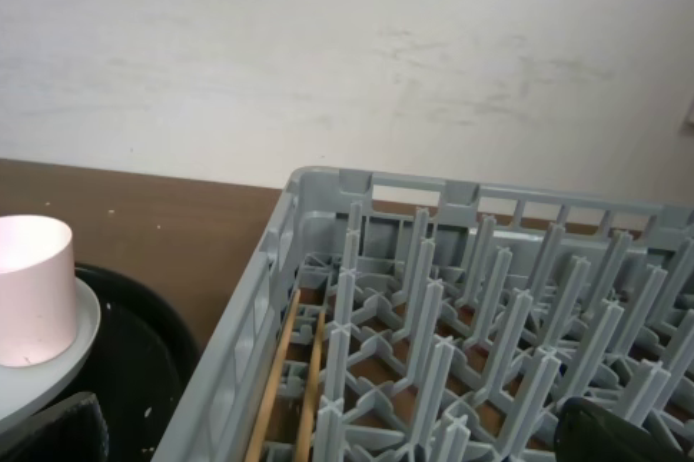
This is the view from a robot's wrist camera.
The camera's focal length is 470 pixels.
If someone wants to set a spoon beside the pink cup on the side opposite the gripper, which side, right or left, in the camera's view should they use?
left

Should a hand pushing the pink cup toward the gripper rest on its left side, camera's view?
yes

